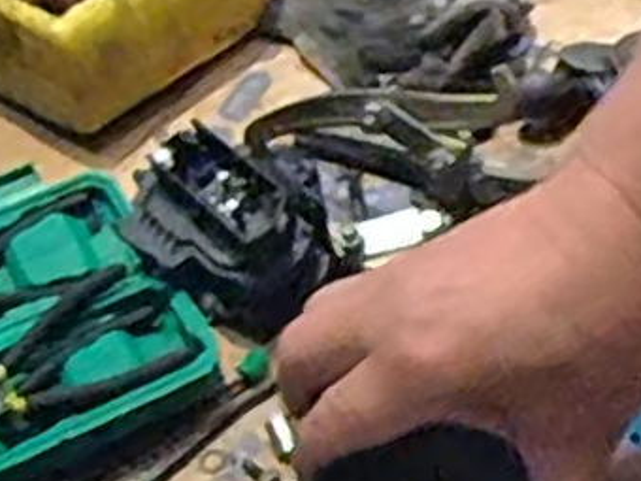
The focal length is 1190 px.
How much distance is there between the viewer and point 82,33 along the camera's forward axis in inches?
31.21

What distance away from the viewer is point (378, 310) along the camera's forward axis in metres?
0.36

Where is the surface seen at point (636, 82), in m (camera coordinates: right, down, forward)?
(0.092, -0.046, 0.347)

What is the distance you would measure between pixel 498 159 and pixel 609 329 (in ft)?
1.46

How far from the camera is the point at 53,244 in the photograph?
751 millimetres

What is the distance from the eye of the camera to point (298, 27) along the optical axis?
2.958 ft

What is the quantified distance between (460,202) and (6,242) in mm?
283

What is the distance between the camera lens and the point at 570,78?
767mm

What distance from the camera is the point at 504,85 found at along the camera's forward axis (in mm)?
662

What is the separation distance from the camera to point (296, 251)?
26.43 inches

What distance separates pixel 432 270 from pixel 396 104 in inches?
13.87

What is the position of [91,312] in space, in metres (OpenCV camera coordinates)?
(-0.133, 0.042, 0.702)

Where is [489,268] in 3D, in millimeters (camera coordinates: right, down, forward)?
(50, 8, 349)

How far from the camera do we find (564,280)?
342 millimetres

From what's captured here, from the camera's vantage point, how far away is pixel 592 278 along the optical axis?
0.34 meters

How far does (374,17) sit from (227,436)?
37.4 cm
